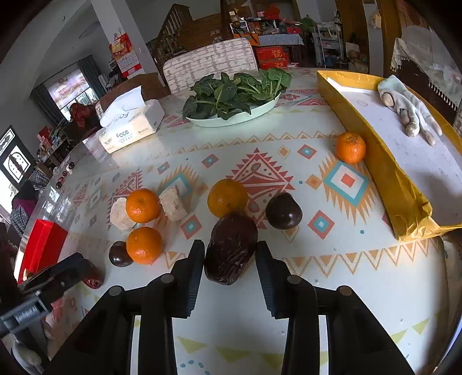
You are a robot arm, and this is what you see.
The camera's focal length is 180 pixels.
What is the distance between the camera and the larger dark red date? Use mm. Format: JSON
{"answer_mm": 106}
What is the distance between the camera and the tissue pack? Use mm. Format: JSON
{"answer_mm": 287}
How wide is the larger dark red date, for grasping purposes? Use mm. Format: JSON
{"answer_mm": 29}
